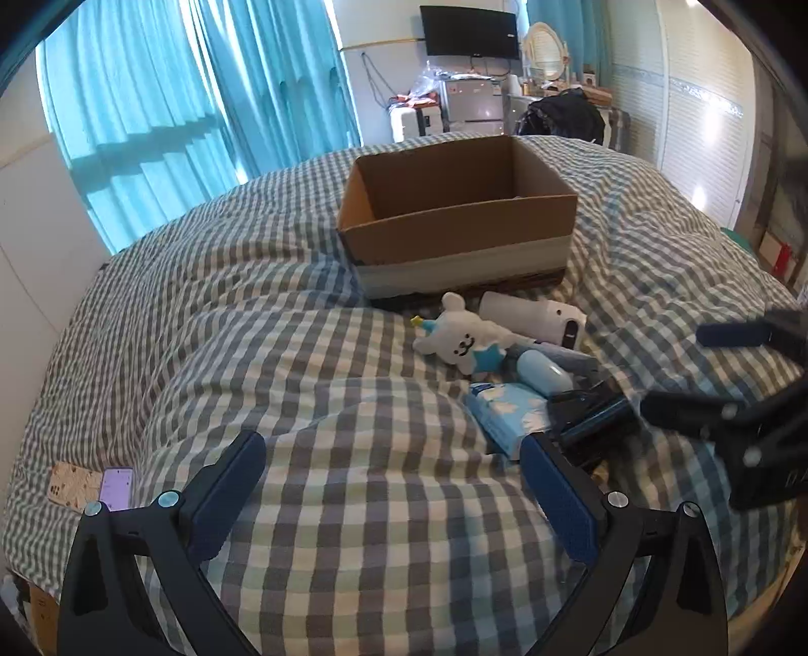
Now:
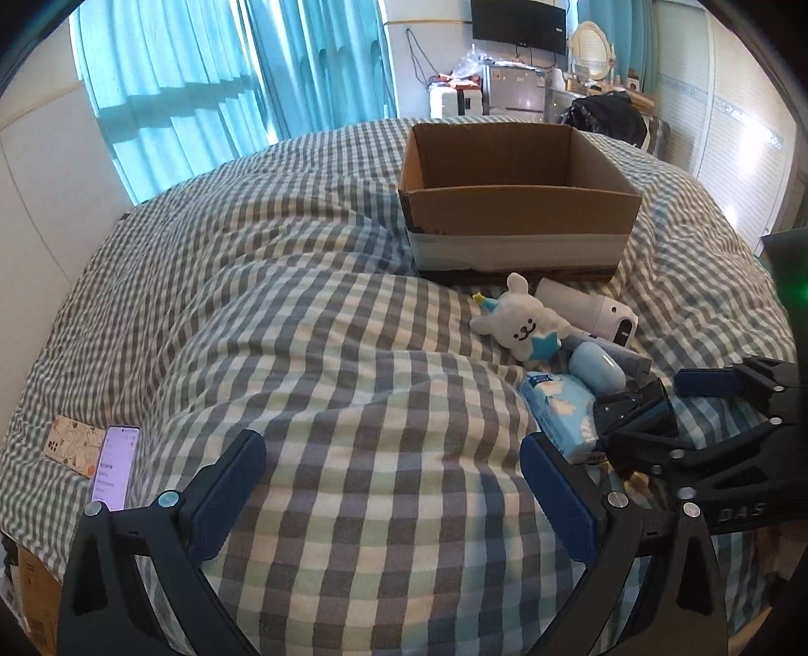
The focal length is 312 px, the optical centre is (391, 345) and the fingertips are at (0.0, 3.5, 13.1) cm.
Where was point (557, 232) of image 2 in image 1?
[493, 246]
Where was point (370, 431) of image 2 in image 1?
[304, 451]
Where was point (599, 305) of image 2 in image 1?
[543, 310]
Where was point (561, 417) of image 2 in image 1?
[503, 417]
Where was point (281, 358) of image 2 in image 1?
[236, 395]
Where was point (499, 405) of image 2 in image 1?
[430, 419]
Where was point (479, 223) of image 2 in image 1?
[414, 249]
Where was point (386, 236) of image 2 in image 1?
[338, 269]
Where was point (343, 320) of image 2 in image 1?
[288, 357]
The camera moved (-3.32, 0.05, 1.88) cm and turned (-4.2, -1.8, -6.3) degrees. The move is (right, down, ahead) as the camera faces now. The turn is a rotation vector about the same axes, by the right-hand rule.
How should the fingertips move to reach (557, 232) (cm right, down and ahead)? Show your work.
In image 1: (493, 246)
Lens distortion: too large to triangulate
Depth by eye ≈ 22.8 cm
Right of the camera ≈ 14.3 cm
Down from the camera ≈ -9.7 cm
From the fingertips = (right, down, depth) − fingertips = (14.3, -9.7, 22.8) − (0.0, 3.5, 13.1) = (14.3, -13.2, 9.7) cm
Between the fingers? no
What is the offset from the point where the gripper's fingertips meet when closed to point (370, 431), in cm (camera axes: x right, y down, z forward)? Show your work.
In image 1: (304, 451)
Lens distortion: too large to triangulate
Depth by eye ≈ 12.4 cm
Right of the camera = (x − centre x) × depth ÷ focal length = (370 − 391) × 12.4 ÷ 312 = -0.8 cm
Down from the camera = (y − centre y) × depth ÷ focal length = (431 − 345) × 12.4 ÷ 312 = 3.4 cm
From the fingertips = (right, down, depth) − fingertips = (-0.8, 3.4, 12.4) − (0.0, 3.5, 13.1) = (-0.8, -0.1, -0.7) cm
Between the fingers? yes
